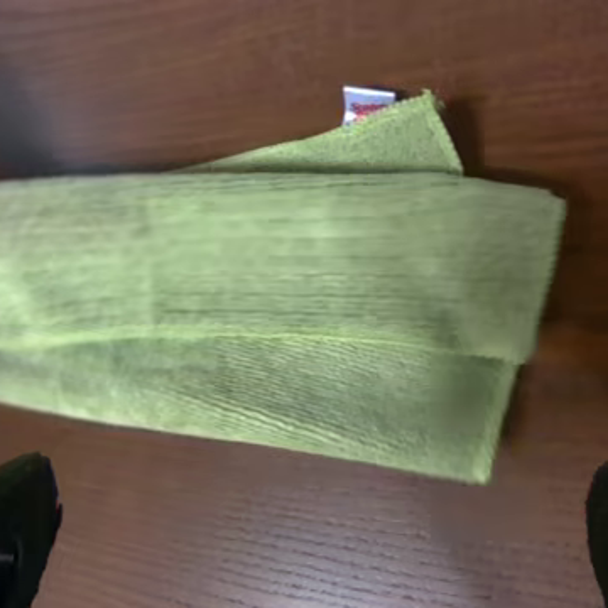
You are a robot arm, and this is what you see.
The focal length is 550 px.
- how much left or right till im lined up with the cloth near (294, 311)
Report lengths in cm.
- Left by 0.9 centimetres
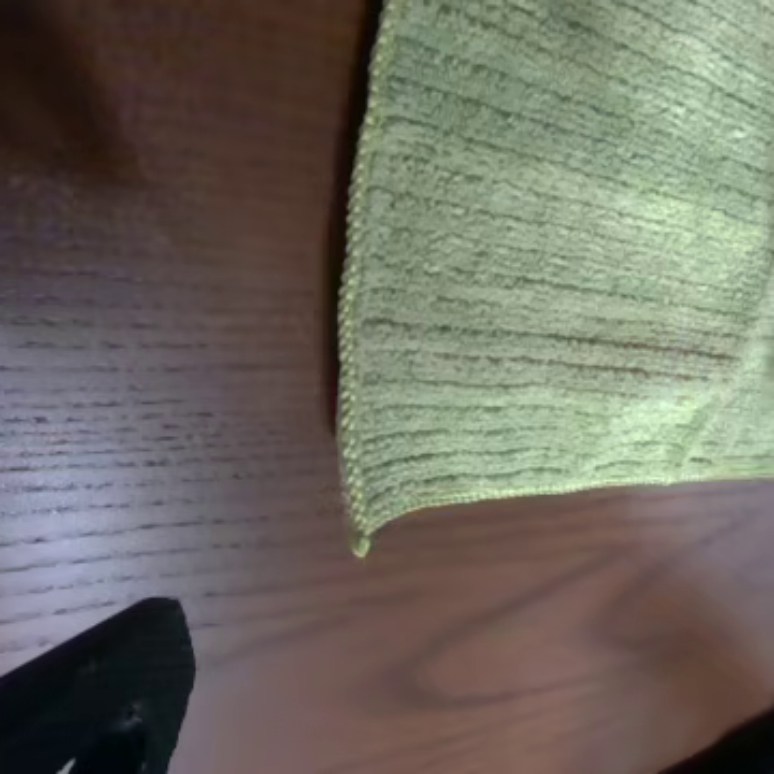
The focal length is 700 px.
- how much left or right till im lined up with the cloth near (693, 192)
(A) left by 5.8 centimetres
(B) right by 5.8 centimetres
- B
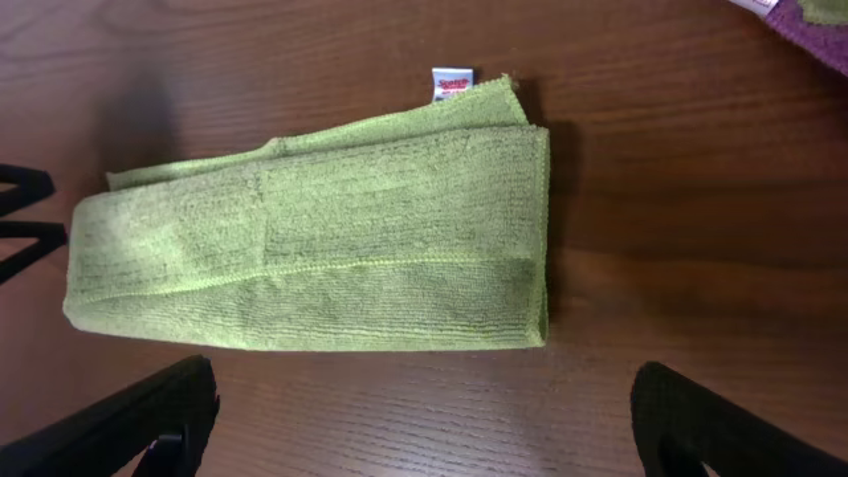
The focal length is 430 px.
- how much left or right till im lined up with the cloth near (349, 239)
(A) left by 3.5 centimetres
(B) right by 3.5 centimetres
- A
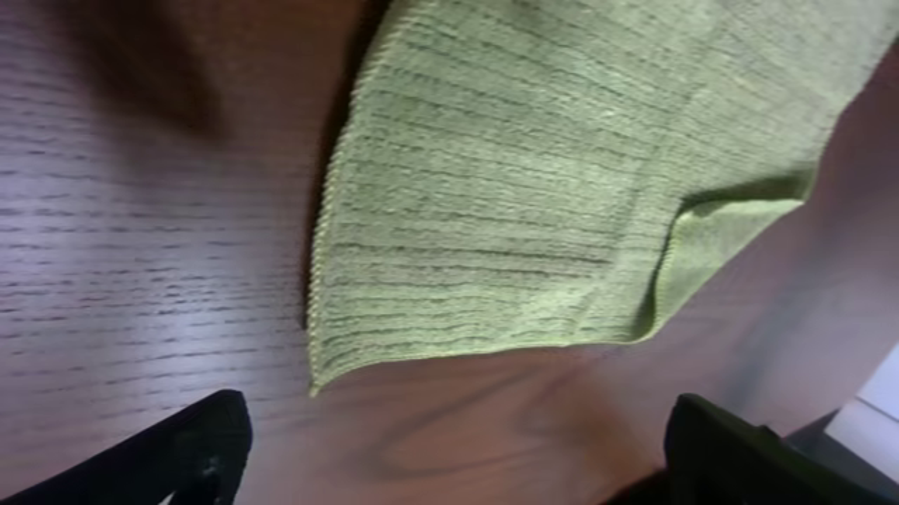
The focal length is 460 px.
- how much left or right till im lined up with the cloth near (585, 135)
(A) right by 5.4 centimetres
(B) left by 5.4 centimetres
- A
